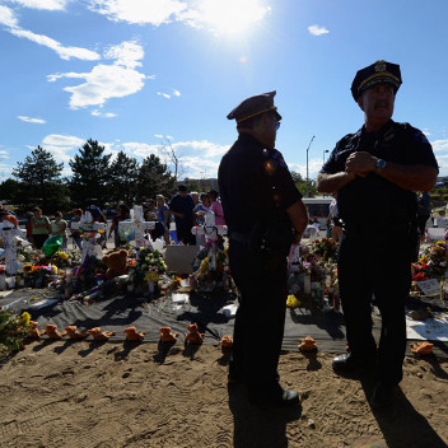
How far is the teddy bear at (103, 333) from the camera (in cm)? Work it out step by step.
Opposite edges: (88, 333), (115, 333)
Actual size ≈ 33.0 cm
Size in pixels = 115 - 88 = 27 px
Focal length ≈ 330 px
Depth = focal length · actual size / size in pixels = 330 · 33.0 / 27 = 403.3 cm
